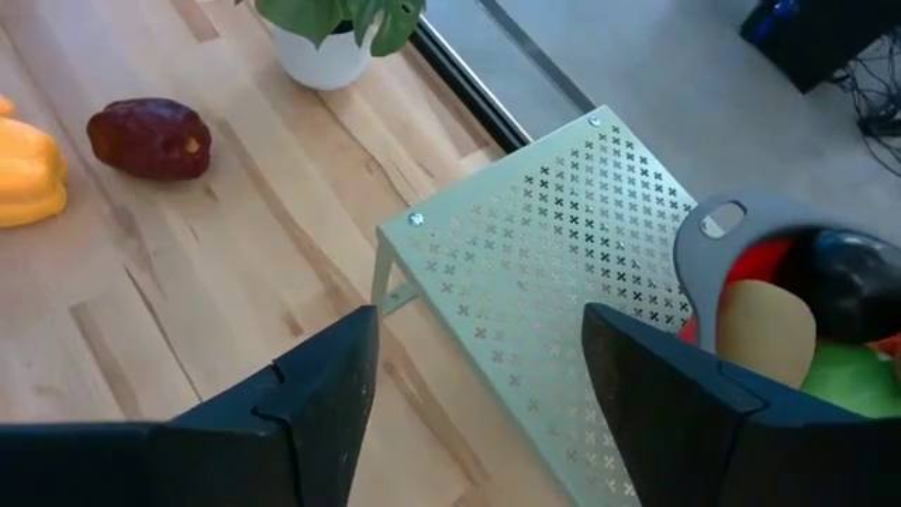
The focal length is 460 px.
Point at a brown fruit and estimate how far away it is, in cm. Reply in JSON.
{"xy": [148, 133], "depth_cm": 35.1}
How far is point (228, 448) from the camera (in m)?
0.047
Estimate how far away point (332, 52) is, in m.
0.415
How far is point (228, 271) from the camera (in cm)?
37.4
